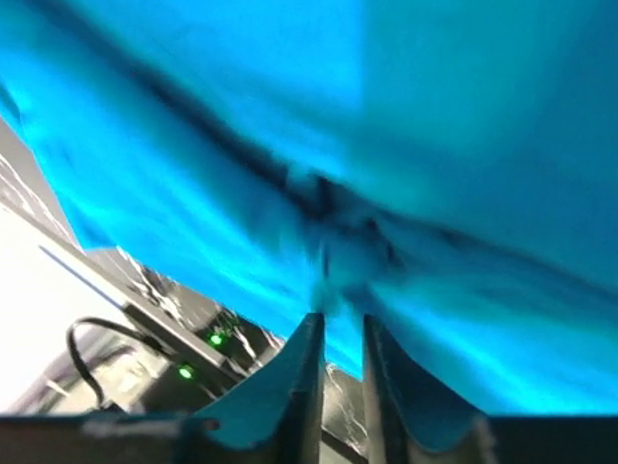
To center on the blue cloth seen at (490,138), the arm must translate right.
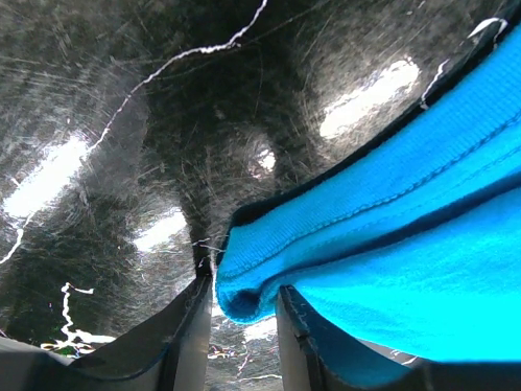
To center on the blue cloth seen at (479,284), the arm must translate right.
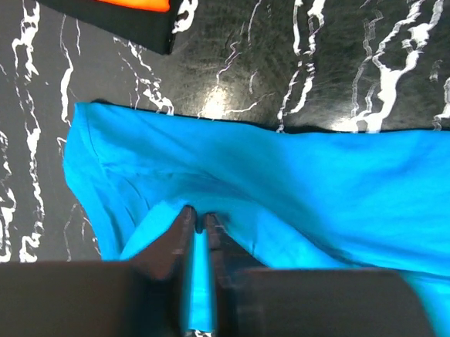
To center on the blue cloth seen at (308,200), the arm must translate right.
